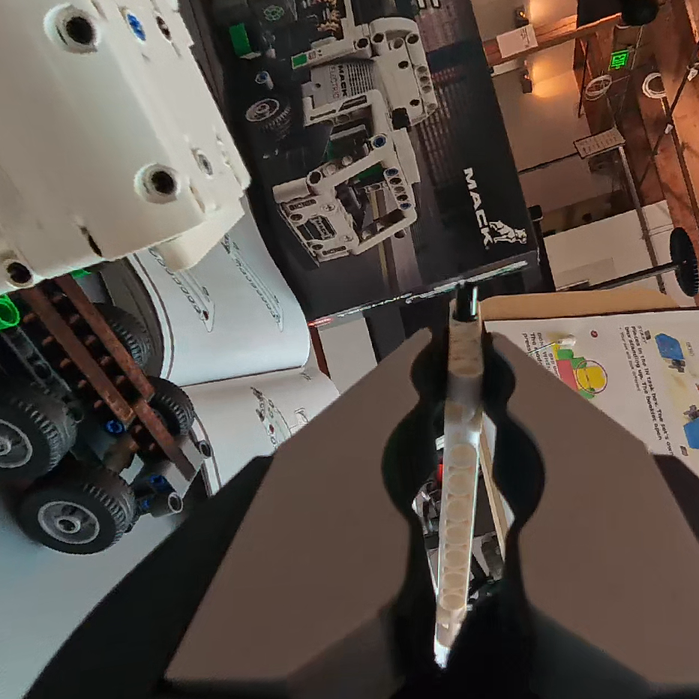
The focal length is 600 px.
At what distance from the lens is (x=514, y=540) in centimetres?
7.5

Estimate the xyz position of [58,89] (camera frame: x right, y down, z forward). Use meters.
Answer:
(-0.057, -0.053, 0.149)

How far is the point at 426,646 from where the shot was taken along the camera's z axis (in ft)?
0.246

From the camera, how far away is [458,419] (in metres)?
0.128

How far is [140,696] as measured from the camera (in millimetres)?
65

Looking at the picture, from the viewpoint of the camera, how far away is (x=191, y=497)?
0.959 ft

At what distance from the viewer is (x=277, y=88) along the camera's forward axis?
1.530ft

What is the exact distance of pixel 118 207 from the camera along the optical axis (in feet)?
0.520

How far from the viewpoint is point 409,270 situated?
0.437m

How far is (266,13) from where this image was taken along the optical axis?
469 mm

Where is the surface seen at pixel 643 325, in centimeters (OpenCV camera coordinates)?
(26.8, -2.0, 50.0)
